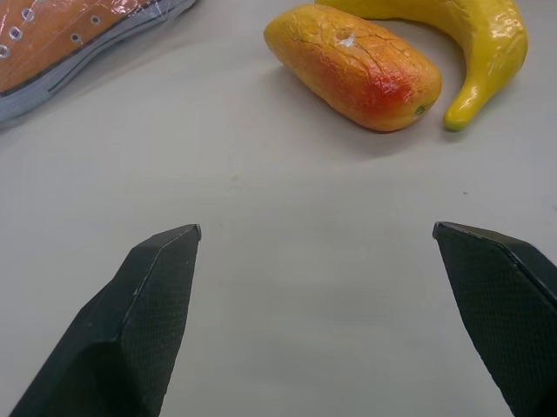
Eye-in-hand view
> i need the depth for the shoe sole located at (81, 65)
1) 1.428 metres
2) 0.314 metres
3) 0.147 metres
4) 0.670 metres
2) 0.314 metres
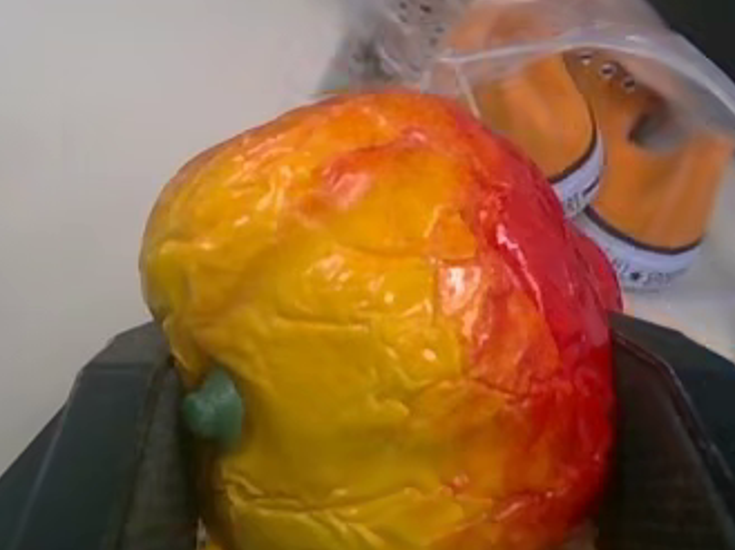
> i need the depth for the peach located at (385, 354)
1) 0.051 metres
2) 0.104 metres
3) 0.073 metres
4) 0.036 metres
3) 0.073 metres
